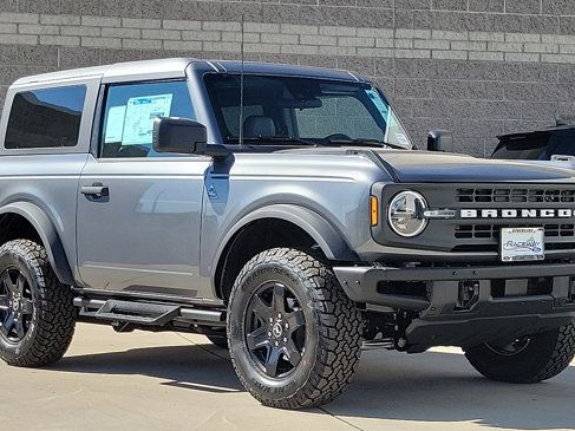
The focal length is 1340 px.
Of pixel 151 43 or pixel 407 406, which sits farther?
pixel 151 43

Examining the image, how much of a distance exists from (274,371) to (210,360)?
231 cm

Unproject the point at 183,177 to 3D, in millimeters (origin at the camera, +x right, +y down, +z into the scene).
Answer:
(-606, -220, 7790)

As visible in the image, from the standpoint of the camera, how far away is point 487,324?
705 centimetres

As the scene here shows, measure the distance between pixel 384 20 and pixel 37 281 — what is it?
6.96 meters

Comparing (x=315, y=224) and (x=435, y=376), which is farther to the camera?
(x=435, y=376)

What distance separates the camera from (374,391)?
25.8 ft

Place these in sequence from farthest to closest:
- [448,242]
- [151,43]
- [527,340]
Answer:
[151,43], [527,340], [448,242]

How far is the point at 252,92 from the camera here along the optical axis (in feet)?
26.6

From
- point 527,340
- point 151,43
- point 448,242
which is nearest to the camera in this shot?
point 448,242

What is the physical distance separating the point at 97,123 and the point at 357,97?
169cm

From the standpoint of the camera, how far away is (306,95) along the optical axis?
8.33 meters

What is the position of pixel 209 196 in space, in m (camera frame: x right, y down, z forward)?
(-0.44, -0.11, 7.58)

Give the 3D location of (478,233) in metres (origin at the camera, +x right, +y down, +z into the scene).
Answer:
(1.00, 0.09, 7.01)

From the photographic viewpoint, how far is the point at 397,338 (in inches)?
283

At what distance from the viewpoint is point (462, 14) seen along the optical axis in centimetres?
1467

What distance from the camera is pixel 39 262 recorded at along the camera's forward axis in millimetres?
8623

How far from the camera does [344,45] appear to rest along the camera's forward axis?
47.2 feet

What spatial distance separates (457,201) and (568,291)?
948 mm

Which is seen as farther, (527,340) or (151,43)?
(151,43)

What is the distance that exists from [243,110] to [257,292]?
131cm

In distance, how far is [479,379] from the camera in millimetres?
8453

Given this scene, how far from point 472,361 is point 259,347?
1819 mm
